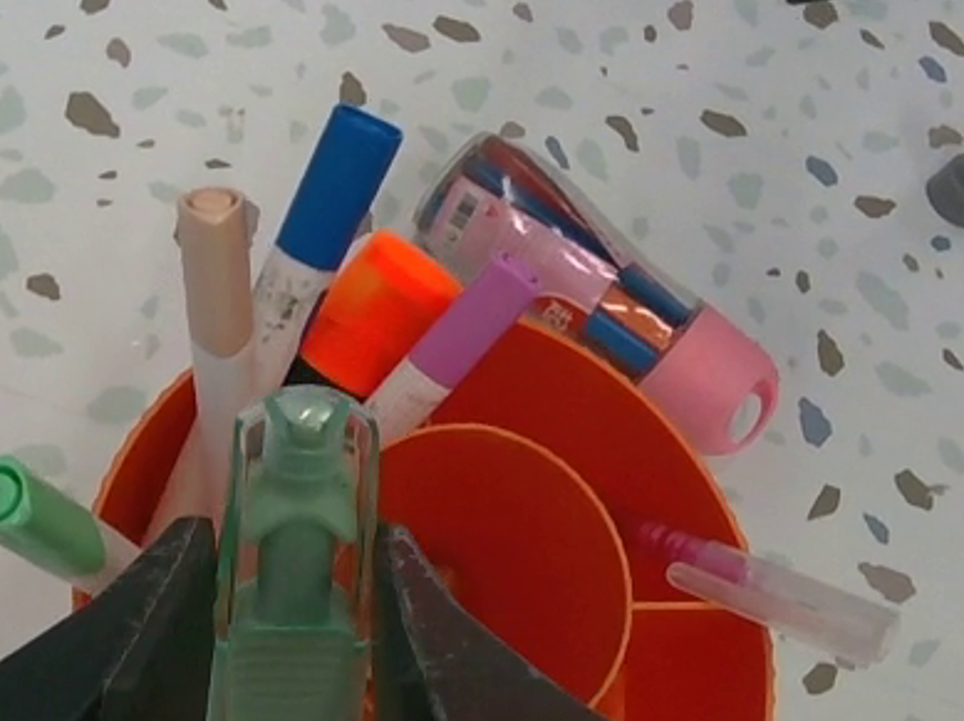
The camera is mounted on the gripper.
Does the orange highlighter lie closer than 100mm to the tips of the claw? Format: JSON Answer: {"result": true}
